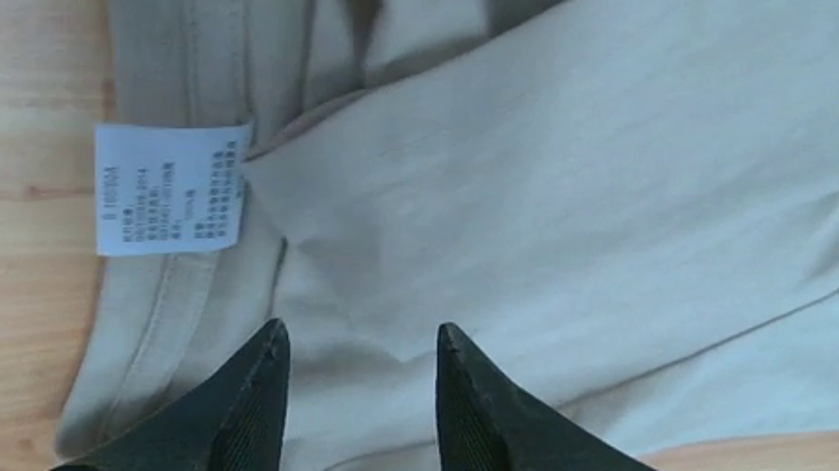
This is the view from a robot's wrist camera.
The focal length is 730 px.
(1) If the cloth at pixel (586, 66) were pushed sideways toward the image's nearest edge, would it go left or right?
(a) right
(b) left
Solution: a
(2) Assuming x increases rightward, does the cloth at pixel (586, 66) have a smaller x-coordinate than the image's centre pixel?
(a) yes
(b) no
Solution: b
